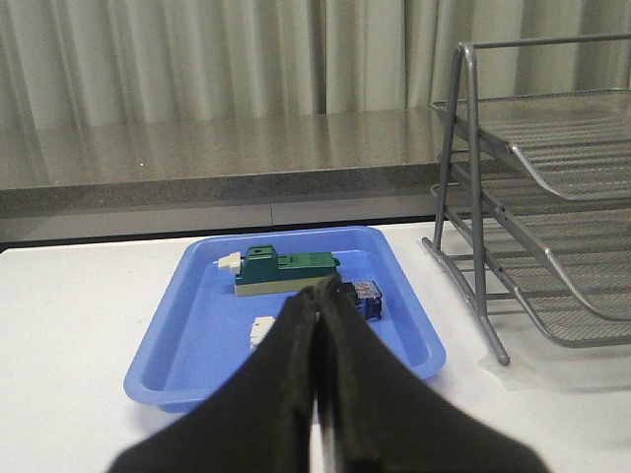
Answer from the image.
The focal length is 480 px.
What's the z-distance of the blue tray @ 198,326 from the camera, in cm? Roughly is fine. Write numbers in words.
fifty-one centimetres

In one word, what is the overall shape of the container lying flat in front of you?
Rectangular

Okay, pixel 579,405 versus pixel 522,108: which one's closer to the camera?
pixel 579,405

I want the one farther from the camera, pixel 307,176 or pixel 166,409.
pixel 307,176

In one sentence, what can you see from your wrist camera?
A blue tray holding a green object, a dark blue object and some small white items sits on a white surface, with a grey mesh rack to the right, pale curtains behind and a dark, blurry gripper in front.

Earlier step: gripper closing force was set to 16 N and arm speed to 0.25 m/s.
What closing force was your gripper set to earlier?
My gripper's closing force was set to 16 N.

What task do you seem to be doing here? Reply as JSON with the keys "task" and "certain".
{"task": "handling small items in a blue tray, perhaps picking them up or putting them down", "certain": false}

